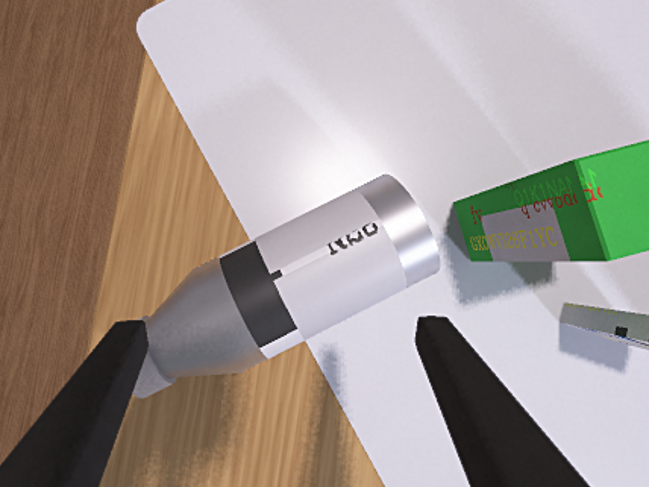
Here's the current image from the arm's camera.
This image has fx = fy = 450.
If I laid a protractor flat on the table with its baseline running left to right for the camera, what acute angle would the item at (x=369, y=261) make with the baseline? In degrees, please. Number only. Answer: 27
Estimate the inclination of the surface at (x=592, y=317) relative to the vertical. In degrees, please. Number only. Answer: 0
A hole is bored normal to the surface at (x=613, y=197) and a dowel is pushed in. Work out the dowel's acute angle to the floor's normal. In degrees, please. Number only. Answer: 0
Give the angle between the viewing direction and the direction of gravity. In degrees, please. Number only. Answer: 5
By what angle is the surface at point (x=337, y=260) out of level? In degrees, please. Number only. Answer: 2
